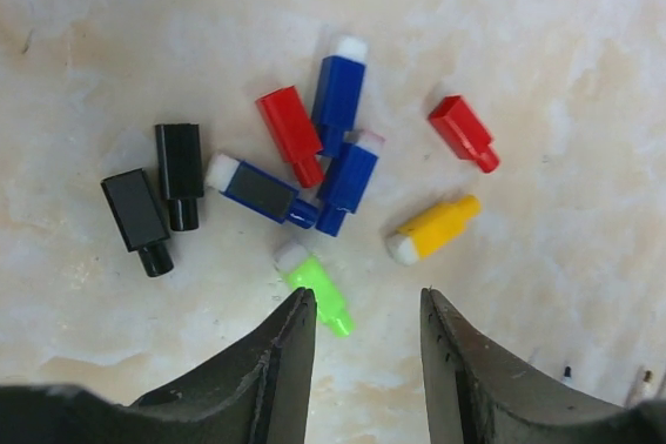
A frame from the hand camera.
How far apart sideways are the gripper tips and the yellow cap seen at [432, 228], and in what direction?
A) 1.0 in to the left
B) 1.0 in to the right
B
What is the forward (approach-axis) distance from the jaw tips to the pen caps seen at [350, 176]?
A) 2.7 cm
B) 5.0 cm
B
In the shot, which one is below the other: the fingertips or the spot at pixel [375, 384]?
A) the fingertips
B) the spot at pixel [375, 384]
B
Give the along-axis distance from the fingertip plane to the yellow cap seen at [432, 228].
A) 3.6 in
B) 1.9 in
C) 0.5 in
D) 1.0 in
B
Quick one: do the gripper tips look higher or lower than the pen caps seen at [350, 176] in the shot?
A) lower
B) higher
A
